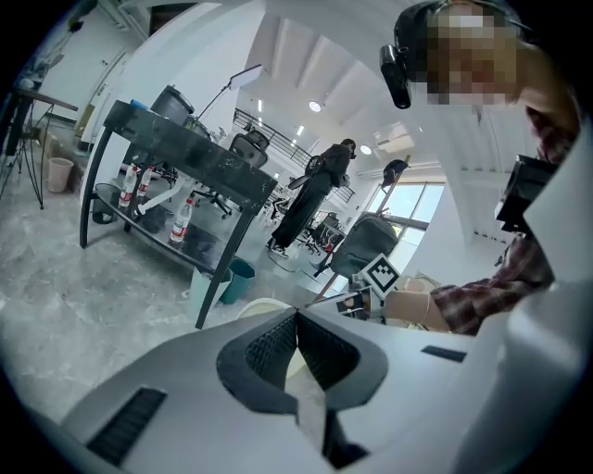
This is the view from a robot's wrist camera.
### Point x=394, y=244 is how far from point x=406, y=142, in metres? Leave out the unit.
5.786

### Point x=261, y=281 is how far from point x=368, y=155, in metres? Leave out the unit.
7.158

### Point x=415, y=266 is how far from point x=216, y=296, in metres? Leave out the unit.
4.472

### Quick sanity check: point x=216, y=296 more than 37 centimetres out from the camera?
Yes.

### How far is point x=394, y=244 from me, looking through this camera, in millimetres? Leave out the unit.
741

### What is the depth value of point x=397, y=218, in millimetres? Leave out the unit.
4560

